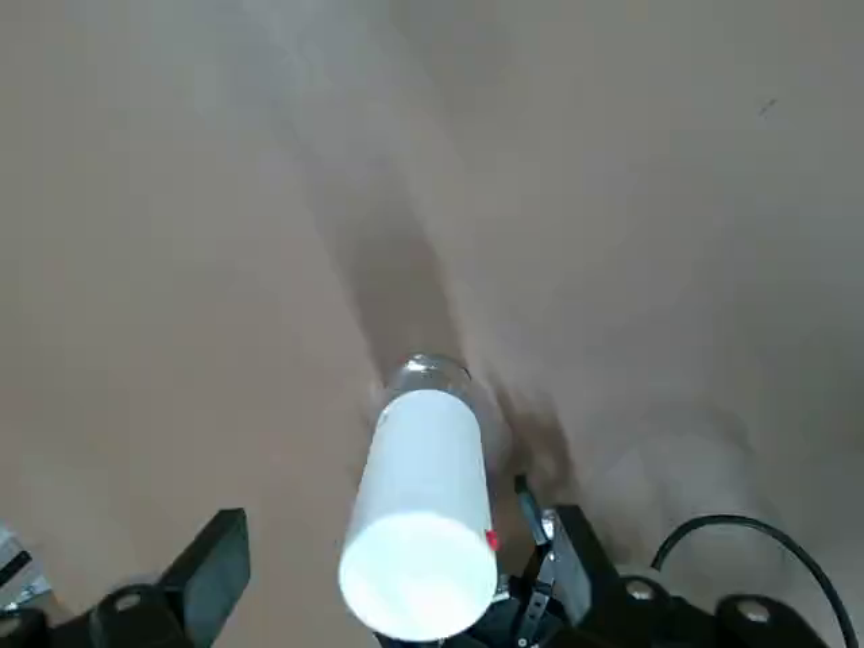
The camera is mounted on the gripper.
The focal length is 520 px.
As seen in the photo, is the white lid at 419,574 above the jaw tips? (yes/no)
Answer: No.
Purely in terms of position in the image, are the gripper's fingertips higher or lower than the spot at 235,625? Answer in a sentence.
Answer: In the image, the gripper's fingertips appear higher than the spot at 235,625.
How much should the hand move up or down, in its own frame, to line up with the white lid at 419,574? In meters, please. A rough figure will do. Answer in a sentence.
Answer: The up/down move of the end effector in its own frame that lines it up with the white lid at 419,574 is 0.04 m down.
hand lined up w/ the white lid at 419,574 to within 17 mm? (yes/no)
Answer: No
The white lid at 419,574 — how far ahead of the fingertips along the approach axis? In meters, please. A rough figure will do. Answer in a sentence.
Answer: Measured along the approach axis, the fingertips are short of the white lid at 419,574 by 0.03 m.
